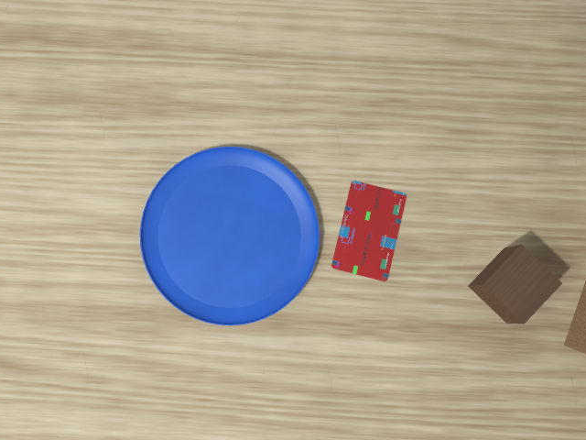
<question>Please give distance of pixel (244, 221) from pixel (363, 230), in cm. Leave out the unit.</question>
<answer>11</answer>
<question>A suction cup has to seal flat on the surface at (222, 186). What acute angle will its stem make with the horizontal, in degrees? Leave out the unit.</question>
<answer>90</answer>
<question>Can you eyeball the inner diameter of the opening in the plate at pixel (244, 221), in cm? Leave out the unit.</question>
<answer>16</answer>
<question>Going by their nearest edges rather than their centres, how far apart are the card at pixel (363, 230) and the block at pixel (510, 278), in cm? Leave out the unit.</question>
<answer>7</answer>
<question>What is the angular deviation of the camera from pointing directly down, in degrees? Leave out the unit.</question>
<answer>9</answer>
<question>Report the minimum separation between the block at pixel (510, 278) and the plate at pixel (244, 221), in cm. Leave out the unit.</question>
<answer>14</answer>
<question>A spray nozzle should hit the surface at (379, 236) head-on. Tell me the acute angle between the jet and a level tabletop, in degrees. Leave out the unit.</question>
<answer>90</answer>
